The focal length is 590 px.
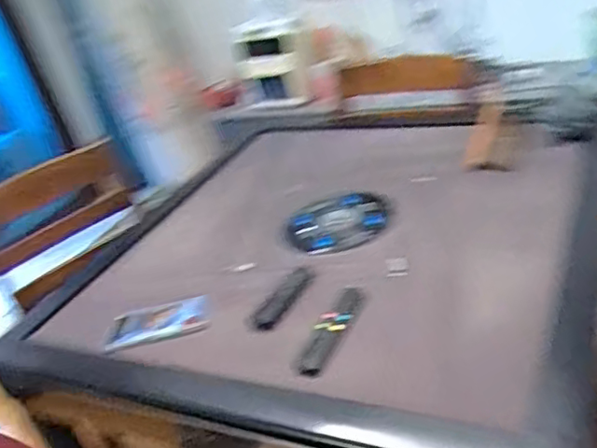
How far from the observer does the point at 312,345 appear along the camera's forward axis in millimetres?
867

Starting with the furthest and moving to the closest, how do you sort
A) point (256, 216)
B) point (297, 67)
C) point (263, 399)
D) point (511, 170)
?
point (297, 67) > point (256, 216) > point (511, 170) > point (263, 399)

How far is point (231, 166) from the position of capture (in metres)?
1.661

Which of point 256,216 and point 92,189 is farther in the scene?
point 92,189

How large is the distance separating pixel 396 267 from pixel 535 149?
0.440 meters

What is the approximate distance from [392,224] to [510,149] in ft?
1.046

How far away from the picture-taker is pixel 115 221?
171.1 cm

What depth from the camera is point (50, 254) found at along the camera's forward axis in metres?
1.890

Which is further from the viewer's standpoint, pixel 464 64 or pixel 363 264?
pixel 464 64

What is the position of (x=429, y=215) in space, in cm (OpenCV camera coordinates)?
(25.9, -1.7, 115.2)

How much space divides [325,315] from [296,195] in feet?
1.432

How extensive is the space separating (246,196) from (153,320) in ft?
1.260

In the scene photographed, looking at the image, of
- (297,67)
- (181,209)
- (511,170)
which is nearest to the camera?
(511,170)

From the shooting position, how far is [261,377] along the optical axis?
0.849 meters

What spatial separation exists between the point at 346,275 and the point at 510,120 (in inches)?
25.79

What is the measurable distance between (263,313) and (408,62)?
1.404 meters

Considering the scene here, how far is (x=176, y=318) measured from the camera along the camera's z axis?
1.007 meters

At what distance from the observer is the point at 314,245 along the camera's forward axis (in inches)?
44.68

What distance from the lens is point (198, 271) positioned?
116.8 centimetres

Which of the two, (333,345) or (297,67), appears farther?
(297,67)

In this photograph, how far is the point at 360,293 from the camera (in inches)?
37.95

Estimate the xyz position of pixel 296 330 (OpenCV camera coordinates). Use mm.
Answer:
(-3, 165, 913)

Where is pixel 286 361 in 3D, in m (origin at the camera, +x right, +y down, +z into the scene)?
(-0.016, 0.198, 0.853)
